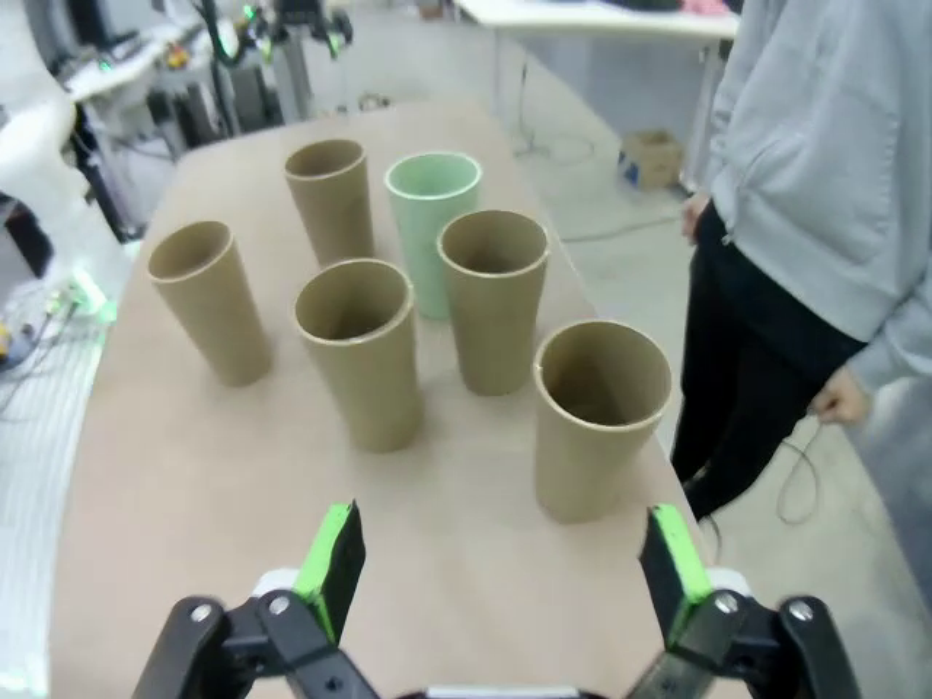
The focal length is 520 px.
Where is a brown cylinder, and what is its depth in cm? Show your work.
Location: (354, 312)
Endpoints: (315, 361), (413, 352)
Size in pixels = √((413 - 315)² + (361 - 352)²) = 98 px
Physical size ≈ 7.1 cm
Depth = focal length · physical size / size in pixels = 520 · 7.1 / 98 = 37.7 cm
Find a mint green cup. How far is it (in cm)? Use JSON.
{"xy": [434, 200], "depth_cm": 43.5}
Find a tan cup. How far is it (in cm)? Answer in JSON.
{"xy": [208, 319], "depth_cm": 43.1}
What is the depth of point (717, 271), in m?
0.69
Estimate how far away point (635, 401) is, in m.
0.35
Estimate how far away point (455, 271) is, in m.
0.38
